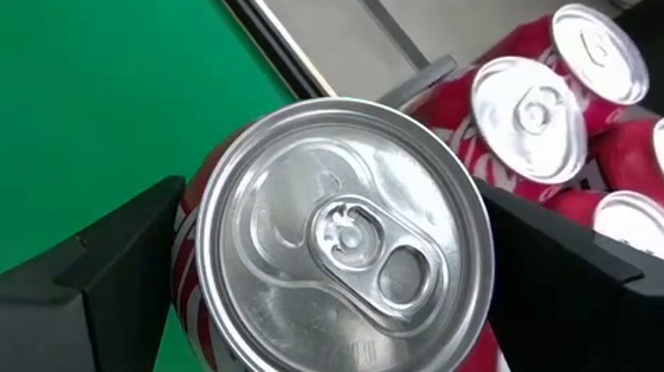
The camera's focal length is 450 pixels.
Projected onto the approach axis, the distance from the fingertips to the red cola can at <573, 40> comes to 4.4 inches.
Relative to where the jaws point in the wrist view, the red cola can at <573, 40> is 0.7 inches up.
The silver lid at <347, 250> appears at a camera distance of 3.1 inches.
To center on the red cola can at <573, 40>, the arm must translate right.
